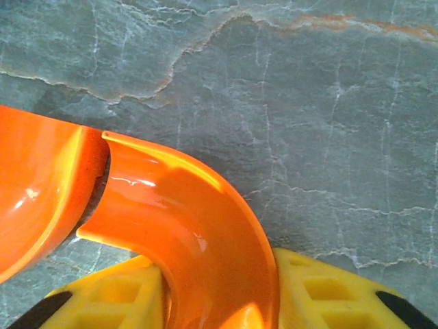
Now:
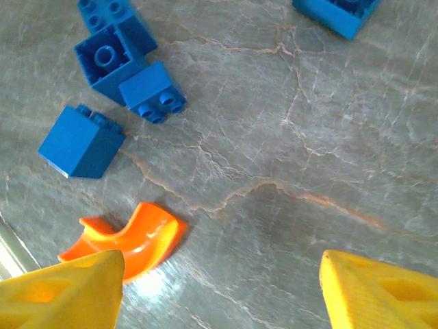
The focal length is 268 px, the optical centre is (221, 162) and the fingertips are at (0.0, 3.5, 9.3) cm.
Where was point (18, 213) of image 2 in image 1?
out of view
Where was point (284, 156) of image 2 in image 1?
out of view
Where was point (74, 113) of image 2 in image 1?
out of view
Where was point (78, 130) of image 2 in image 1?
out of view
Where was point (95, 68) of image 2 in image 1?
out of view
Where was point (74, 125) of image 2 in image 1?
out of view
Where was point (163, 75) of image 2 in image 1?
out of view
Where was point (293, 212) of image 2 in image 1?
[293, 54]
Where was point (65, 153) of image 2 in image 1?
out of view
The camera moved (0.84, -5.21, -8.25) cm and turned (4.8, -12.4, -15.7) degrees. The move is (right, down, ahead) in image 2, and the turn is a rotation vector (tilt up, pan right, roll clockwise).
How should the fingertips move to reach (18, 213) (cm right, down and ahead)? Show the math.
Match in image 1: out of view, so can't triangulate
Estimated depth ≈ 21.0 cm
Right of the camera ≈ -16.1 cm
Down from the camera ≈ 4.1 cm
Offset = (right, down, depth) − fingertips = (-16.1, 4.1, 21.0) − (0.0, 3.5, 9.3) = (-16.1, 0.6, 11.7) cm
Between the fingers? no
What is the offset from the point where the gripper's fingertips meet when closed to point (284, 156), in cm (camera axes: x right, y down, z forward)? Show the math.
Match in image 1: out of view, so can't triangulate
Estimated depth ≈ 17.7 cm
Right of the camera = (x − centre x) × depth ÷ focal length = (284 − 221) × 17.7 ÷ 268 = 4.2 cm
Down from the camera = (y − centre y) × depth ÷ focal length = (156 − 162) × 17.7 ÷ 268 = -0.4 cm
Offset = (right, down, depth) − fingertips = (4.2, -0.4, 17.7) − (0.0, 3.5, 9.3) = (4.2, -3.9, 8.4) cm
Between the fingers? no
